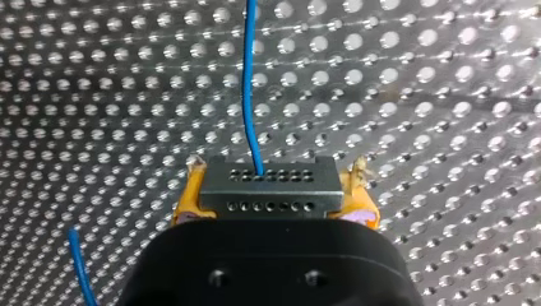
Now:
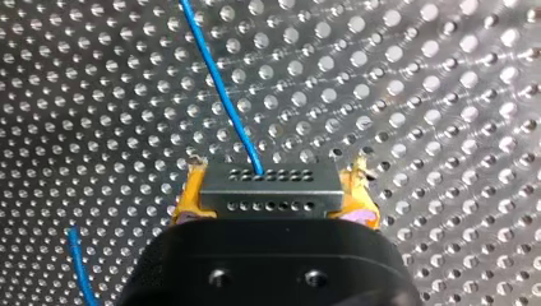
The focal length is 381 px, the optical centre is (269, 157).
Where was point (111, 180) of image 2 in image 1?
[14, 184]
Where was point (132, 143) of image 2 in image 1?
[29, 155]
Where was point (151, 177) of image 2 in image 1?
[47, 186]
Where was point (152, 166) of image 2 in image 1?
[47, 177]
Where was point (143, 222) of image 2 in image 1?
[43, 224]
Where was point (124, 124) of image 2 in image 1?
[21, 138]
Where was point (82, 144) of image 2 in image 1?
out of view
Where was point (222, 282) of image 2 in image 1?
on the gripper
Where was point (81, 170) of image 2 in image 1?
out of view
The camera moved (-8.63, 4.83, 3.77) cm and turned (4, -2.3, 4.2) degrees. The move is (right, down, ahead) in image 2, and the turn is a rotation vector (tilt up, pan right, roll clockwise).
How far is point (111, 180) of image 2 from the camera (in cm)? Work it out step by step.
Match in image 1: (14, 184)
Lens distortion: small
Without the rotation = (14, 184) rotated by (-4, 2.3, -4.2) degrees = (37, 228)
Parallax in x = 37 - 111 = -74 px
Pixels from centre = 37 - 269 = -232 px
Depth = (focal length · move right - pixels from centre · move ahead) / parallax = (381 · (-8.63) - (-232) · 3.77) / (-74) = (-3288.03 - (-874.64)) / (-74) = -2413.39 / (-74) = 32.6 cm
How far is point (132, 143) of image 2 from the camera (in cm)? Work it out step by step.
Match in image 1: (29, 155)
Lens distortion: small
Without the rotation = (29, 155) rotated by (-4, 2.3, -4.2) degrees = (50, 198)
Parallax in x = 50 - 132 = -82 px
Pixels from centre = 50 - 269 = -219 px
Depth = (focal length · move right - pixels from centre · move ahead) / parallax = (381 · (-8.63) - (-219) · 3.77) / (-82) = (-3288.03 - (-825.63)) / (-82) = -2462.4 / (-82) = 30.0 cm
